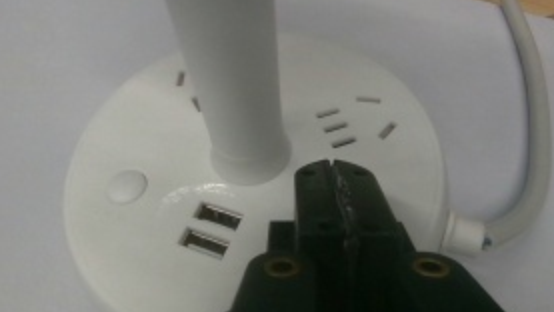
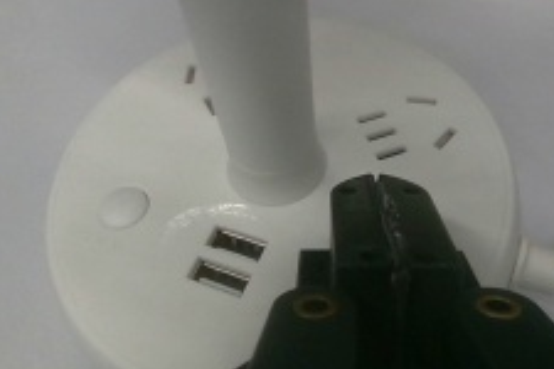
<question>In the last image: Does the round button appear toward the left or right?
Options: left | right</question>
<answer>left</answer>
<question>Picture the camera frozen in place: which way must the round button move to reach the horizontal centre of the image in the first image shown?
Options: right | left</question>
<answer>right</answer>
